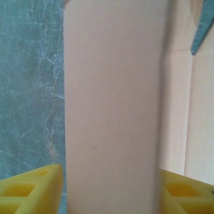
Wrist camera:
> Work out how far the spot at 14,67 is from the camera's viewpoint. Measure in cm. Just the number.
18.8
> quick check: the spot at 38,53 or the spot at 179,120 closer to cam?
spot at 179,120
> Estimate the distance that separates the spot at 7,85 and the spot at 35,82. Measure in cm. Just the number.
4.2
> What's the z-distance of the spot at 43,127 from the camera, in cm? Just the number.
18.8
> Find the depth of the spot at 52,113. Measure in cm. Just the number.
18.2
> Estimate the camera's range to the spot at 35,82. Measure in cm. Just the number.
18.3
